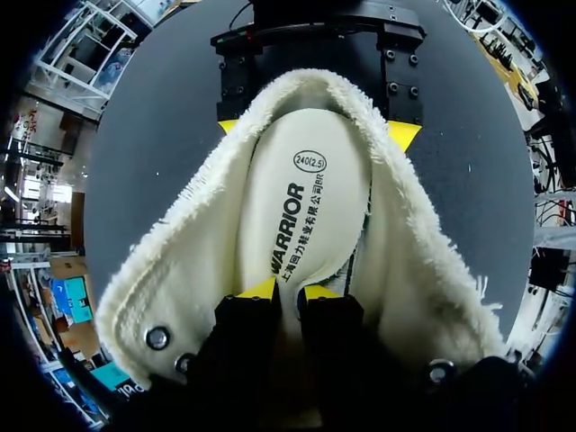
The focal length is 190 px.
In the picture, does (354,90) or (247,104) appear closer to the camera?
(354,90)

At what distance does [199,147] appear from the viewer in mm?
135

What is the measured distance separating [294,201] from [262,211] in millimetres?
18

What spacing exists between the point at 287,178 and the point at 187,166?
3.68 inches

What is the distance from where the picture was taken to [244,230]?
0.325 ft

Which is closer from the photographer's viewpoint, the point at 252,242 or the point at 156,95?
the point at 252,242

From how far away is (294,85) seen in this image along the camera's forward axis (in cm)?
7.7

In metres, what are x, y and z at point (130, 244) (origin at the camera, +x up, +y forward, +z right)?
(-0.036, 0.152, -0.175)

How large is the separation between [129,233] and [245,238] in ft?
0.53

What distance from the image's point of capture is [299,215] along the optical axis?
0.313ft

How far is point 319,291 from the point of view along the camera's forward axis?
8.9 centimetres

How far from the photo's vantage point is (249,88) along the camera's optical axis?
0.10m

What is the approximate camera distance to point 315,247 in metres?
0.09

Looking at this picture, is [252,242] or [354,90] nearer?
[354,90]

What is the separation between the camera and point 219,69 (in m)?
0.14

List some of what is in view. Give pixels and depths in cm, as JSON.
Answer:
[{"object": "insole", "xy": [306, 207], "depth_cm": 9.5}]

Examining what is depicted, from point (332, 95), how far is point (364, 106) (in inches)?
0.64

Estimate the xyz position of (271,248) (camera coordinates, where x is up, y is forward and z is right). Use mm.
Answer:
(-20, 98, -10)
